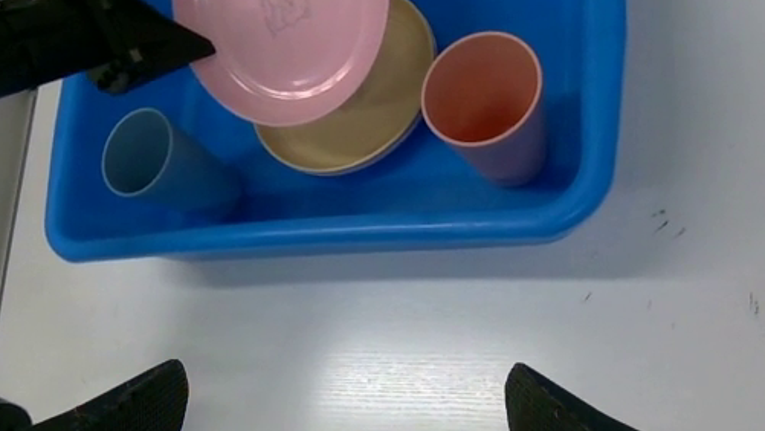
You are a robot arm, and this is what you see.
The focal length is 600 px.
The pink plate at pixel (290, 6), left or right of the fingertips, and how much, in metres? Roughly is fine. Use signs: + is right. -0.06
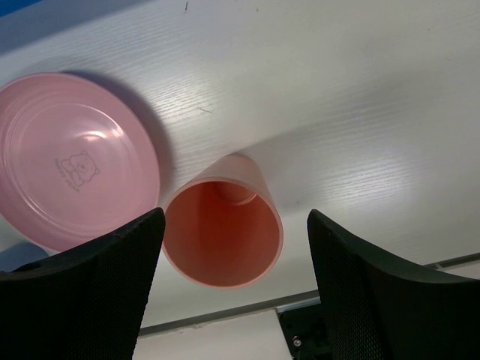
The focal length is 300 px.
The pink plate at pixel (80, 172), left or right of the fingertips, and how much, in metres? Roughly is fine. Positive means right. -0.18
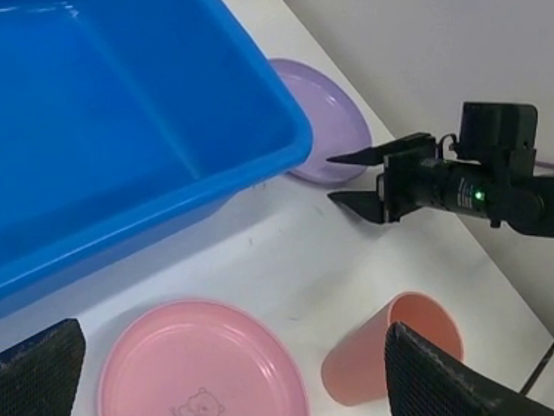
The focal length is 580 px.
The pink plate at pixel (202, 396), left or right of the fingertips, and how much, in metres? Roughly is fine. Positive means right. -0.04
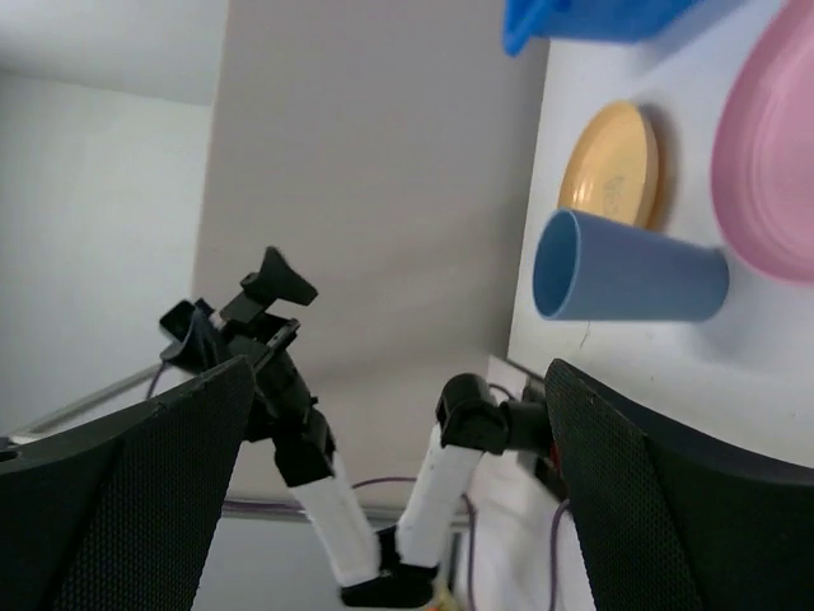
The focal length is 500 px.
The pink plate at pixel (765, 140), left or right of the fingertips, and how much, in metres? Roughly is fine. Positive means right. 0.25
